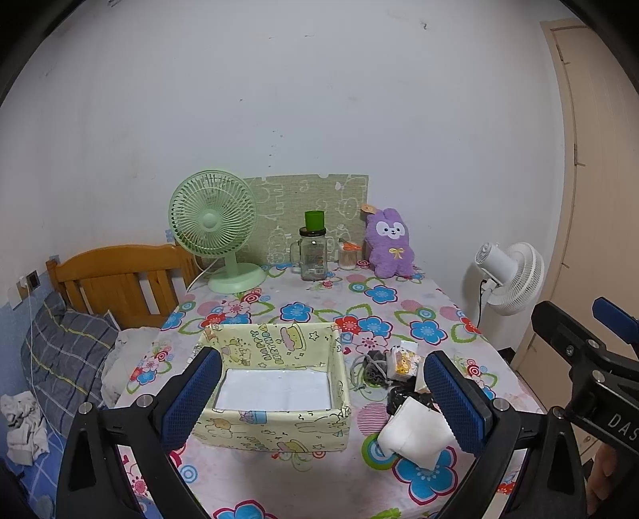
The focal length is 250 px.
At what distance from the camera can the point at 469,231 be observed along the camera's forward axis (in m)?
0.81

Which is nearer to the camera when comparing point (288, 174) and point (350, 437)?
point (350, 437)

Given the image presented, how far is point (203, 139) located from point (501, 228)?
3.782ft

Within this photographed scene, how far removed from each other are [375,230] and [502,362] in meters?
0.50

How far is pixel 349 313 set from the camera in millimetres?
533

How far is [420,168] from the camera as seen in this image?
69.9 cm

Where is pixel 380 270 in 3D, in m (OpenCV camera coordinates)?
(0.166, -0.025, 0.686)

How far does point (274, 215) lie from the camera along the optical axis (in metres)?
0.74

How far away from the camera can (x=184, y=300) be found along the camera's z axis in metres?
0.59

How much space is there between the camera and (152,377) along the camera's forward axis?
34.1 cm

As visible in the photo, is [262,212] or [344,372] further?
[262,212]

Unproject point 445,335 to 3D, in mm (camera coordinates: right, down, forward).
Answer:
(250, 115, 446)

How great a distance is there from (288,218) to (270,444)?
638 millimetres

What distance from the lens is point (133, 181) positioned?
609mm

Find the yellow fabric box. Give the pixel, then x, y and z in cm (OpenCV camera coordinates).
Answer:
(276, 383), at (-6.9, 15.8, 34.5)

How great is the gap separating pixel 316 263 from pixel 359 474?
1.712 ft

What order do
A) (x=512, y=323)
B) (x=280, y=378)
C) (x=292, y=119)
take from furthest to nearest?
(x=512, y=323)
(x=292, y=119)
(x=280, y=378)

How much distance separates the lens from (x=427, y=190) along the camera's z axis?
0.73 meters
